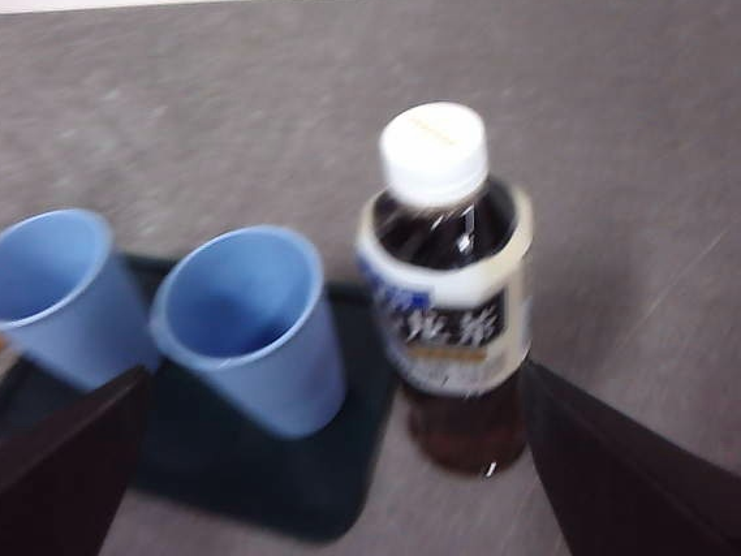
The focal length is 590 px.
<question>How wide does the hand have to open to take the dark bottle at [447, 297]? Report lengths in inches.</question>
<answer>Approx. 2.1 inches.</answer>
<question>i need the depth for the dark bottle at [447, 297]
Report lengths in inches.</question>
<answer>Approx. 7.4 inches.</answer>
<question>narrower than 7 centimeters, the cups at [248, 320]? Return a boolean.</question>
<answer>False</answer>
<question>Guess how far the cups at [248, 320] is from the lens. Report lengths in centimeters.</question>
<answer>Approx. 34.2 centimeters.</answer>
